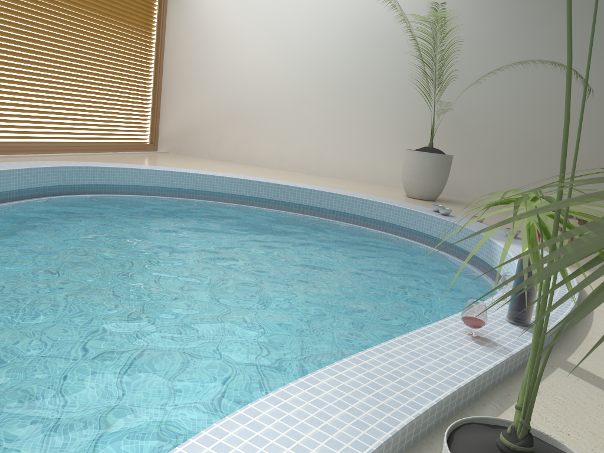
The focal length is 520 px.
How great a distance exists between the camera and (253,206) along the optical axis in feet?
21.1

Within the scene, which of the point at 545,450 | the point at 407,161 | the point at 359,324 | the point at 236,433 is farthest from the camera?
the point at 407,161

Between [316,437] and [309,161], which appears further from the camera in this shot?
[309,161]

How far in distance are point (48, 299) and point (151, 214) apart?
2.54 metres

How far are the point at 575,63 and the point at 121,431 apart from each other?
7.64 m

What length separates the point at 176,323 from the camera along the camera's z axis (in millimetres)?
2703

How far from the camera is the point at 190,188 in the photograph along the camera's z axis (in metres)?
6.37

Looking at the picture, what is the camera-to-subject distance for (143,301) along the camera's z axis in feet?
9.68

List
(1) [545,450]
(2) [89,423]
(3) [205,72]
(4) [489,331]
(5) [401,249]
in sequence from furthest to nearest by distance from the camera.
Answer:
(3) [205,72]
(5) [401,249]
(4) [489,331]
(2) [89,423]
(1) [545,450]

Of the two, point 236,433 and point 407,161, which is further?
point 407,161

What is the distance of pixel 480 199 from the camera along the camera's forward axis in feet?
26.0

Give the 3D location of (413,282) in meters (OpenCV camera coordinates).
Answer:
(0.85, 0.43, 3.99)

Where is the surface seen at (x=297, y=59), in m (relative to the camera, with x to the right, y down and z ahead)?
(-0.07, -2.70, 8.46)

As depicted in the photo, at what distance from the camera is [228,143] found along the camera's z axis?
9057 mm

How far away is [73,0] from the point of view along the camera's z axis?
732cm

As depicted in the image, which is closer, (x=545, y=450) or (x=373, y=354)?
(x=545, y=450)

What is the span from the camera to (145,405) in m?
1.94

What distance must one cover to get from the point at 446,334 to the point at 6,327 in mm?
1977

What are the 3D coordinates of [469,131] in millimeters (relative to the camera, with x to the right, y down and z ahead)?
(2499, -1423, 7816)

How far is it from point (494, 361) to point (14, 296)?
7.91 ft

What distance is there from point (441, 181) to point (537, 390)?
21.0ft

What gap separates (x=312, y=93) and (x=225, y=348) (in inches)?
260

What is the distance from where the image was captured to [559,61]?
7319 millimetres
